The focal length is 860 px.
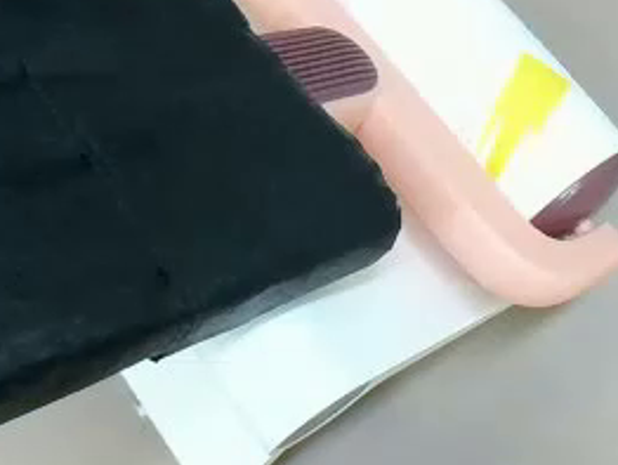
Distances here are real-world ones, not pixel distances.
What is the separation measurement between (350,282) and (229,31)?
5.4cm

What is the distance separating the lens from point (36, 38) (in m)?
0.14

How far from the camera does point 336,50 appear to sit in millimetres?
186

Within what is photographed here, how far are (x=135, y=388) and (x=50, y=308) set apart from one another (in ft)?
0.45

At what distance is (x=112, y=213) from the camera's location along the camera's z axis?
12.8 centimetres

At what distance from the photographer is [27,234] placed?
0.12 m

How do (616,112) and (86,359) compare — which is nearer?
(86,359)

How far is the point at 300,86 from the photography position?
16.4 cm

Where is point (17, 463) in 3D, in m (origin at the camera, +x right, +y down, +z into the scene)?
(-0.092, 0.073, 0.255)

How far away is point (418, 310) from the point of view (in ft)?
0.57

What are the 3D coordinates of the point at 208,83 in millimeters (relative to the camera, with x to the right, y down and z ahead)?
(-18, -27, 152)

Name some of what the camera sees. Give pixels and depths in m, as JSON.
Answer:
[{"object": "pink lint roller", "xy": [449, 95], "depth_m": 0.191}, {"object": "white sheet", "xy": [307, 367], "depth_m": 0.154}, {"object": "black foam block", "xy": [83, 166], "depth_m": 0.130}]

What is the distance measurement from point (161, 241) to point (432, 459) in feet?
0.44

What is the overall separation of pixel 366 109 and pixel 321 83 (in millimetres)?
16

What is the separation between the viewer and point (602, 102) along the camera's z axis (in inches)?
9.59

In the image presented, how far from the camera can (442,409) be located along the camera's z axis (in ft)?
0.77

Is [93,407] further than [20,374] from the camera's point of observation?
Yes

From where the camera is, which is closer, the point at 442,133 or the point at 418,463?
the point at 442,133
